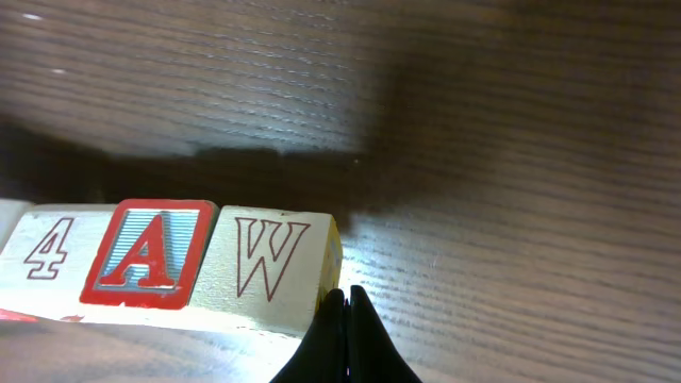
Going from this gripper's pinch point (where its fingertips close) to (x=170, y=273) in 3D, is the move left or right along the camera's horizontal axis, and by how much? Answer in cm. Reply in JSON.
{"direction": "left", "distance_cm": 4.3}

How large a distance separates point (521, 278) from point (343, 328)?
76 millimetres

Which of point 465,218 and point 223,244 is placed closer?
point 223,244

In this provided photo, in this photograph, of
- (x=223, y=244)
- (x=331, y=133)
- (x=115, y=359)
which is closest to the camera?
(x=223, y=244)

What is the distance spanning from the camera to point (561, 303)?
0.12m

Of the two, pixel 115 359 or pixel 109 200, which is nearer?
pixel 109 200

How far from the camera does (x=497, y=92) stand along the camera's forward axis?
0.10 meters

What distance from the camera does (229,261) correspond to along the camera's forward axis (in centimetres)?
8.9

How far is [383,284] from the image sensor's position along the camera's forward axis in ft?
0.41

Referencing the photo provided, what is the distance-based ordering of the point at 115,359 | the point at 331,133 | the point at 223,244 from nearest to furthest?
the point at 223,244 → the point at 331,133 → the point at 115,359

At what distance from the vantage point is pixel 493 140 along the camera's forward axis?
107 mm

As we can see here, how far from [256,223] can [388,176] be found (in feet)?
0.15

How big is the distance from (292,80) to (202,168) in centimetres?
4.4

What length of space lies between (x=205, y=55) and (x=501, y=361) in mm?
150

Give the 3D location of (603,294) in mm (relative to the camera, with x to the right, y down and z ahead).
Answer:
(91, 36, 117)

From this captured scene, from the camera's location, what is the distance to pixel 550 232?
0.370 ft

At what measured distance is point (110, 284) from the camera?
9.1 cm

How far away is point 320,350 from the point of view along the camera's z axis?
0.202 ft

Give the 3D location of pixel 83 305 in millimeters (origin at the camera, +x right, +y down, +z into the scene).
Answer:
(-67, 31, 91)

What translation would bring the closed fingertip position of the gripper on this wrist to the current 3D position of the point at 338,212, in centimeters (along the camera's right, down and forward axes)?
(0.1, -2.7, 2.5)

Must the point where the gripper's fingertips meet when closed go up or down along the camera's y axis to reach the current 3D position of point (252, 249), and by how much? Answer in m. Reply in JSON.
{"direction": "up", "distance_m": 0.019}

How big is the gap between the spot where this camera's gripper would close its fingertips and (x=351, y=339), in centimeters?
2.9

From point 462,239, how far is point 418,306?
0.099ft

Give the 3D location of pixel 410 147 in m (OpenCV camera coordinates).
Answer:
(0.023, -0.014, 0.111)

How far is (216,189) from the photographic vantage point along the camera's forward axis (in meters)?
0.12
